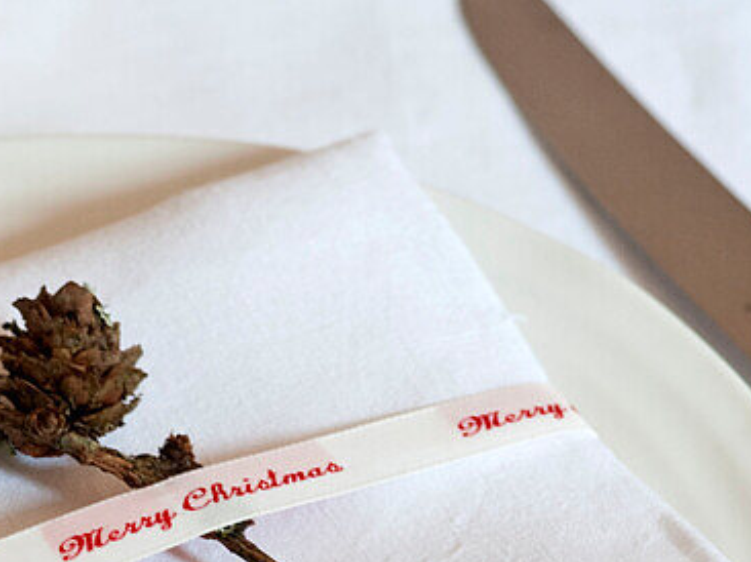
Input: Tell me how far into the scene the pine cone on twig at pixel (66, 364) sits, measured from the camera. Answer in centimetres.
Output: approx. 51.4 centimetres
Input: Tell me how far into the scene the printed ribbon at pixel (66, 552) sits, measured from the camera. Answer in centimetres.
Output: approx. 50.1 centimetres
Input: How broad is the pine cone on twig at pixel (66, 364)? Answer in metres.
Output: approx. 0.027 metres
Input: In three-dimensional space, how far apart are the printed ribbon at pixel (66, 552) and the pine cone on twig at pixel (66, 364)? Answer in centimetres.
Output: approx. 3.4 centimetres
